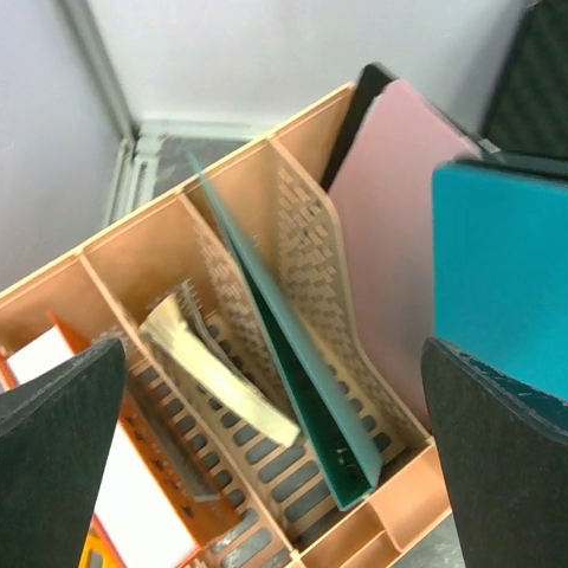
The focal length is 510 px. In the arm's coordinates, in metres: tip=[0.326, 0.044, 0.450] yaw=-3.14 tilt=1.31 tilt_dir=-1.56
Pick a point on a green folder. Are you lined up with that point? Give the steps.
Green folder: at (303, 366)
Where the gripper would land if it went straight down: (286, 473)
Gap right in the image ≈ 0.013 m
Gap up in the image ≈ 0.036 m
Image right, in the arm's axes = (cos(yaw), sin(yaw)) = (cos(-3.14), sin(-3.14)) = (-1.000, -0.002)
Image up, in the arm's axes = (-sin(yaw), cos(yaw)) = (0.002, -1.000)
Move = gap right × image right + gap up × image up = 0.013 × (-1.000, -0.002) + 0.036 × (0.002, -1.000) = (-0.013, -0.036) m
Goal = tip + move = (0.326, 0.044) + (-0.013, -0.036) = (0.313, 0.008) m
Distance to move = √((-0.013)² + (-0.036)²) = 0.038 m
Lined up (within 0.02 m)? 0.038 ≥ 0.02, so no
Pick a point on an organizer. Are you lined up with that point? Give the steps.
Organizer: at (157, 251)
Where the gripper would land if it went straight down: (286, 473)
Gap right in the image ≈ -0.097 m
Gap up in the image ≈ 0.147 m
Image right, in the arm's axes = (cos(yaw), sin(yaw)) = (cos(-3.14), sin(-3.14)) = (-1.000, -0.002)
Image up, in the arm's axes = (-sin(yaw), cos(yaw)) = (0.002, -1.000)
Move = gap right × image right + gap up × image up = -0.097 × (-1.000, -0.002) + 0.147 × (0.002, -1.000) = (0.097, -0.147) m
Goal = tip + move = (0.326, 0.044) + (0.097, -0.147) = (0.423, -0.103) m
Distance to move = √(0.097² + (-0.147)²) = 0.176 m
Lined up (within 0.02 m)? 0.176 ≥ 0.02, so no
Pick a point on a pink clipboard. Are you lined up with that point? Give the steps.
Pink clipboard: at (408, 141)
Where the gripper would land if it went straight down: (286, 473)
Gap right in the image ≈ 0.093 m
Gap up in the image ≈ 0.201 m
Image right, in the arm's axes = (cos(yaw), sin(yaw)) = (cos(-3.14), sin(-3.14)) = (-1.000, -0.002)
Image up, in the arm's axes = (-sin(yaw), cos(yaw)) = (0.002, -1.000)
Move = gap right × image right + gap up × image up = 0.093 × (-1.000, -0.002) + 0.201 × (0.002, -1.000) = (-0.093, -0.201) m
Goal = tip + move = (0.326, 0.044) + (-0.093, -0.201) = (0.233, -0.157) m
Distance to move = √((-0.093)² + (-0.201)²) = 0.221 m
Lined up (within 0.02 m)? 0.221 ≥ 0.02, so no
